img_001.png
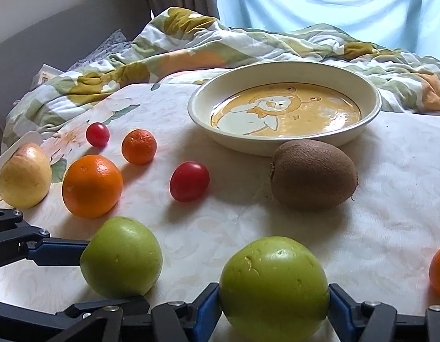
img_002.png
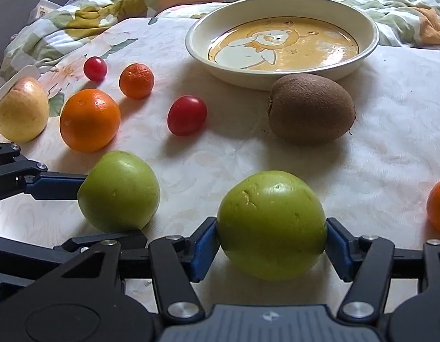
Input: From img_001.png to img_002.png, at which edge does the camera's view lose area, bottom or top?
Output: top
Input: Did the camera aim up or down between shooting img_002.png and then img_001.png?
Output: up
